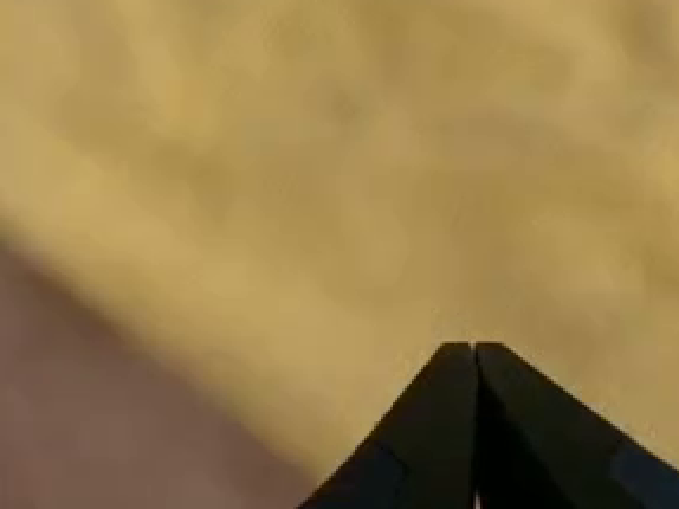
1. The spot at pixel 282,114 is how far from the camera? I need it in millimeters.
176
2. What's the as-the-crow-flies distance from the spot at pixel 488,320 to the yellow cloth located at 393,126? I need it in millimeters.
48
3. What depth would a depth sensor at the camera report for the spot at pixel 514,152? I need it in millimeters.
164
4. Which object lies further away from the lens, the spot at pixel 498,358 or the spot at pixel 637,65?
spot at pixel 637,65
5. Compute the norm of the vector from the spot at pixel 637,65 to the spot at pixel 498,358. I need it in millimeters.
97
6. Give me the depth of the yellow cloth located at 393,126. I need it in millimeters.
170
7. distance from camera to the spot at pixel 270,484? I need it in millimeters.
156
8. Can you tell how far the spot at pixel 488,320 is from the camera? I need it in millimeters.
156
